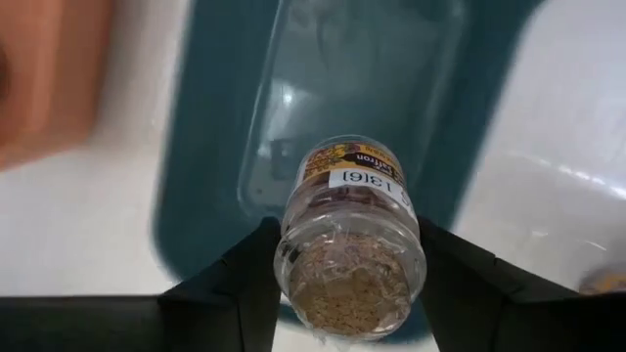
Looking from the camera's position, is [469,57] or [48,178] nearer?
[469,57]

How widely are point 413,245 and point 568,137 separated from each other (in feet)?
0.642

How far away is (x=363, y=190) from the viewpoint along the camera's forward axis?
8.2 centimetres

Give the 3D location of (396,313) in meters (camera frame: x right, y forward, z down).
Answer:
(0.019, 0.073, 0.031)

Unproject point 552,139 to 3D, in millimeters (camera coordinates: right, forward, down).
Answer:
(154, 204, -26)

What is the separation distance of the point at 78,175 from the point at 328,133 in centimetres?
17.6

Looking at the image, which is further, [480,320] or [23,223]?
[23,223]

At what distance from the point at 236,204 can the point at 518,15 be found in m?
0.183

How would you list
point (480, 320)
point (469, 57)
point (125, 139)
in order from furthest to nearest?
point (125, 139), point (469, 57), point (480, 320)

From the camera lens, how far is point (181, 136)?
0.444 ft

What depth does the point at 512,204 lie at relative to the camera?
0.702 feet

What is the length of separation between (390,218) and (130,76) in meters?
0.204

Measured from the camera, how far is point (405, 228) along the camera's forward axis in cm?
7.7

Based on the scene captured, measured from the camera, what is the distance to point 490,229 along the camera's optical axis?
21.8 cm

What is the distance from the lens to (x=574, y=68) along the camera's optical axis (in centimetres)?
19.5

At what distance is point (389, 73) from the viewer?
7.65 inches

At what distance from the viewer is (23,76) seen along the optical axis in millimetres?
201
